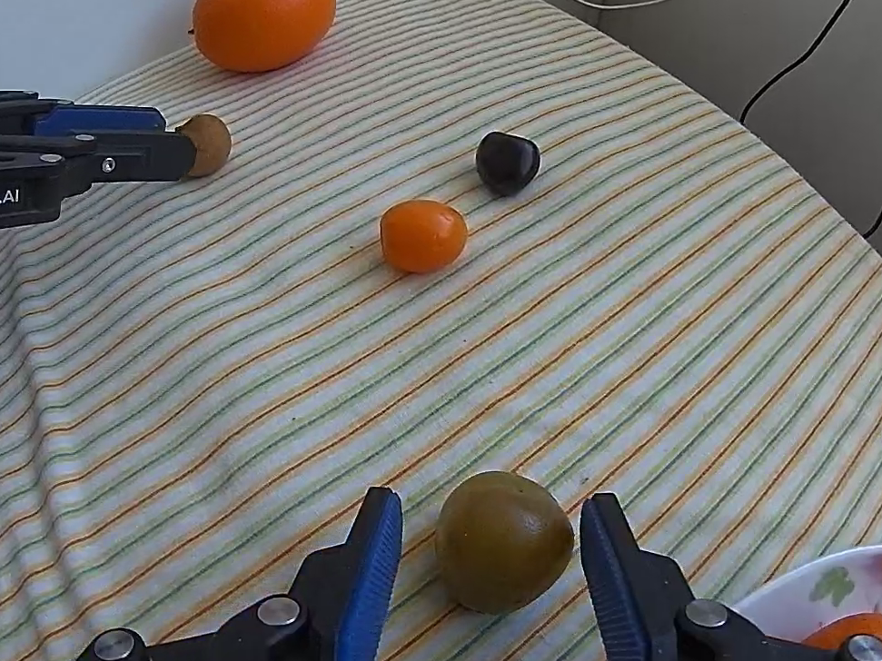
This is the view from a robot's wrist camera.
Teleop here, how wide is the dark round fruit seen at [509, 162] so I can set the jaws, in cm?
2.3

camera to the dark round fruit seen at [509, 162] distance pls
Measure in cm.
19.7

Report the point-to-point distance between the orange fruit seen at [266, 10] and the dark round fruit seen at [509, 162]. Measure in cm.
14.8

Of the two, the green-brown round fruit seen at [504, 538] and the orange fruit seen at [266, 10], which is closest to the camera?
green-brown round fruit

